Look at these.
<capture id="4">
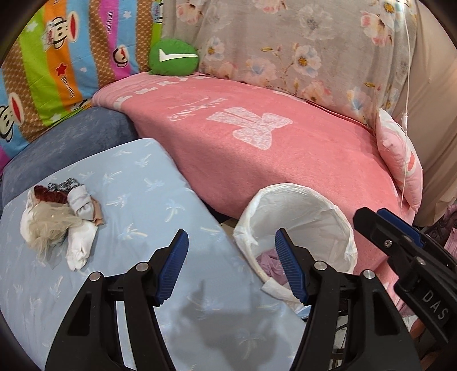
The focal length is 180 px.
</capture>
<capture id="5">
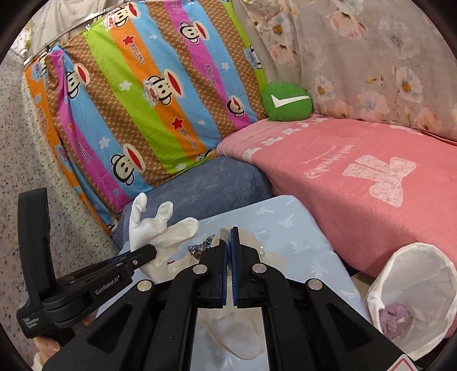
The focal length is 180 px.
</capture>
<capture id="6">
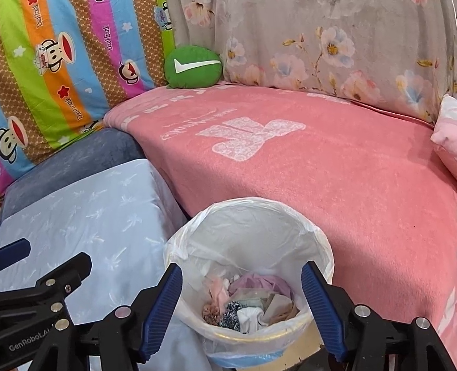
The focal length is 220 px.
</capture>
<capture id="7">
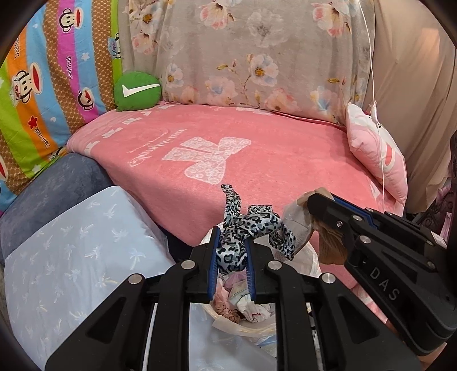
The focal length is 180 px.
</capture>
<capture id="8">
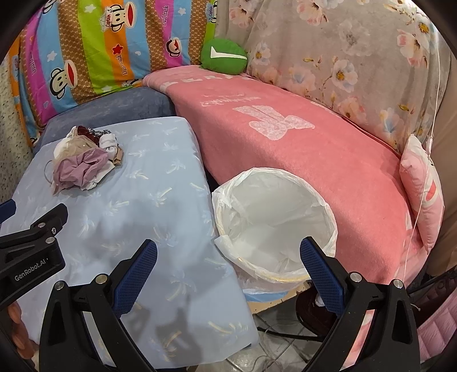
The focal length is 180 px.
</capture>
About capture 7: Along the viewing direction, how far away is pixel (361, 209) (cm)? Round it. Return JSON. {"estimate_cm": 11}
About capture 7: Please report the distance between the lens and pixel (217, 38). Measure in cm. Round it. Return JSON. {"estimate_cm": 68}
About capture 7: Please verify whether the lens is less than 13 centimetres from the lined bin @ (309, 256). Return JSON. {"estimate": false}
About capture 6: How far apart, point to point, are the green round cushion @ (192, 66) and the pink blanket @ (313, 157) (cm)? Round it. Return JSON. {"estimate_cm": 106}
